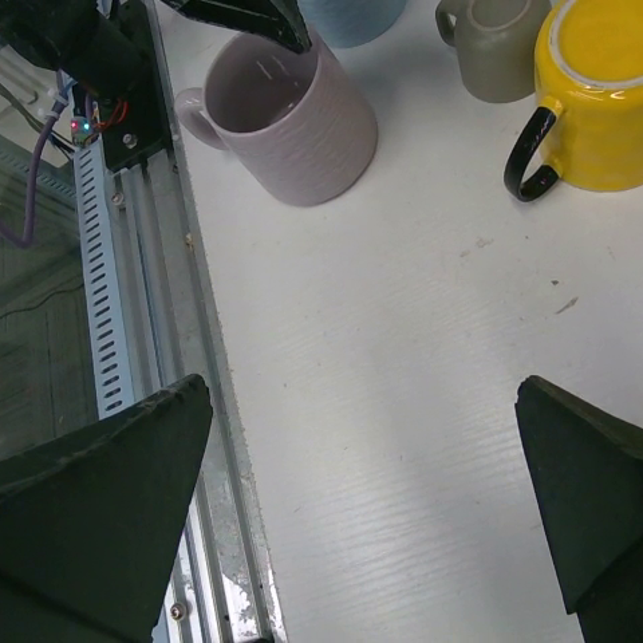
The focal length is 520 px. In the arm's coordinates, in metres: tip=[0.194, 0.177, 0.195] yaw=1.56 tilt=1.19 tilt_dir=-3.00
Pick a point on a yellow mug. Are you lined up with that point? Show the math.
Yellow mug: pixel (622, 66)
Going straight down, the gripper lands at: (473, 434)
Offset right in the picture ≈ 0.095 m
Offset up in the picture ≈ 0.167 m
Picture right, in the arm's axes = (cos(yaw), sin(yaw)) = (cos(1.56), sin(1.56)) = (0.011, 1.000)
Picture up, in the arm's axes = (-sin(yaw), cos(yaw)) = (-1.000, 0.011)
Move = offset right × picture right + offset up × picture up = 0.095 × (0.011, 1.000) + 0.167 × (-1.000, 0.011) = (-0.166, 0.097) m
Target = tip + move = (0.194, 0.177) + (-0.166, 0.097) = (0.028, 0.274) m
Distance to move = √((-0.166)² + 0.097²) = 0.192 m
Lined up (within 0.02 m)? 0.192 ≥ 0.02, so no
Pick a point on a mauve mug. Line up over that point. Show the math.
Mauve mug: pixel (247, 117)
Going straight down, the gripper lands at: (473, 434)
Offset right in the picture ≈ -0.141 m
Offset up in the picture ≈ 0.222 m
Picture right, in the arm's axes = (cos(yaw), sin(yaw)) = (cos(1.56), sin(1.56)) = (0.011, 1.000)
Picture up, in the arm's axes = (-sin(yaw), cos(yaw)) = (-1.000, 0.011)
Move = offset right × picture right + offset up × picture up = -0.141 × (0.011, 1.000) + 0.222 × (-1.000, 0.011) = (-0.224, -0.139) m
Target = tip + move = (0.194, 0.177) + (-0.224, -0.139) = (-0.030, 0.038) m
Distance to move = √((-0.224)² + (-0.139)²) = 0.264 m
Lined up to begin with (within 0.02 m)? 0.264 ≥ 0.02, so no
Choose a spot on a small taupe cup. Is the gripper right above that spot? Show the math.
Small taupe cup: pixel (490, 32)
Going straight down, the gripper lands at: (473, 434)
Offset right in the picture ≈ 0.032 m
Offset up in the picture ≈ 0.238 m
Picture right, in the arm's axes = (cos(yaw), sin(yaw)) = (cos(1.56), sin(1.56)) = (0.011, 1.000)
Picture up, in the arm's axes = (-sin(yaw), cos(yaw)) = (-1.000, 0.011)
Move = offset right × picture right + offset up × picture up = 0.032 × (0.011, 1.000) + 0.238 × (-1.000, 0.011) = (-0.238, 0.035) m
Target = tip + move = (0.194, 0.177) + (-0.238, 0.035) = (-0.044, 0.212) m
Distance to move = √((-0.238)² + 0.035²) = 0.241 m
Lined up (within 0.02 m)? 0.241 ≥ 0.02, so no
